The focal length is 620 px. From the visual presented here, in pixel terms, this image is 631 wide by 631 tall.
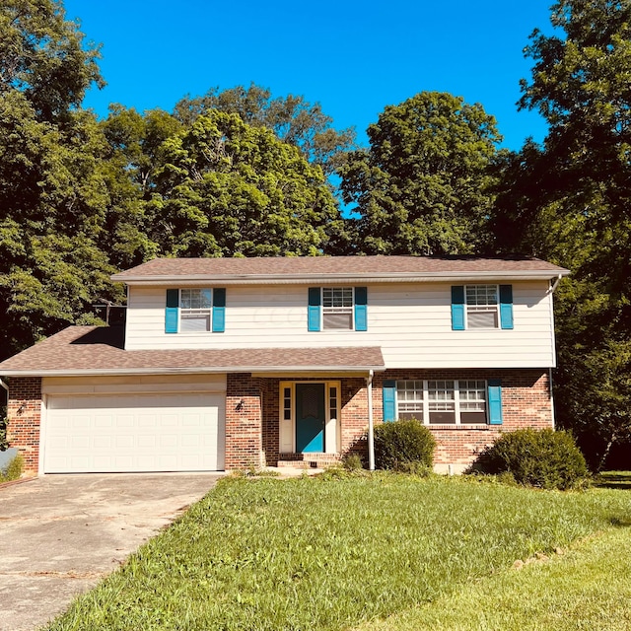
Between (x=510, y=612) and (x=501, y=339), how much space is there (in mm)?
11286

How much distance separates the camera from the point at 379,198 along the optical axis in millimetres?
27859

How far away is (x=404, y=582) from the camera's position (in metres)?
5.64

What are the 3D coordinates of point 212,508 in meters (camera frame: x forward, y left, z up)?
(9.19, 1.54, -2.88)

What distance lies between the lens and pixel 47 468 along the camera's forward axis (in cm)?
1453

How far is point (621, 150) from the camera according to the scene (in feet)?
52.4

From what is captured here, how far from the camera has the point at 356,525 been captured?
7.93m

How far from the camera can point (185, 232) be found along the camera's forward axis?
25359mm

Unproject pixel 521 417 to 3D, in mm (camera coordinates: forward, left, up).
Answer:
(15484, -5172, -2567)

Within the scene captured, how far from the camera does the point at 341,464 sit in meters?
14.7

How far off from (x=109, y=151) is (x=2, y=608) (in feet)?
79.4

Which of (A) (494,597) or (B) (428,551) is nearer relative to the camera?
(A) (494,597)

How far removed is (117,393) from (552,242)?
15.6 metres

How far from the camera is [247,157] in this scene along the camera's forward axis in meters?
28.7

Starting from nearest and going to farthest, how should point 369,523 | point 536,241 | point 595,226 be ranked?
point 369,523 < point 595,226 < point 536,241

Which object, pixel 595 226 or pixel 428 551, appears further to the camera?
pixel 595 226

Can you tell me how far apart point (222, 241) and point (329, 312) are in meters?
11.0

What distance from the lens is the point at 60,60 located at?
904 inches

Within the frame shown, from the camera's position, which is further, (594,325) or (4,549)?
(594,325)

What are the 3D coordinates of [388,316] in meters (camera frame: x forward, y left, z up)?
(16.09, -1.92, -0.04)

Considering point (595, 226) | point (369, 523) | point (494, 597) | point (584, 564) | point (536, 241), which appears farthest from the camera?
point (536, 241)

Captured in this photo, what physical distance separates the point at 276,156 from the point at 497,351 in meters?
17.6

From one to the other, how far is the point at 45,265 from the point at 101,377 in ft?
21.9
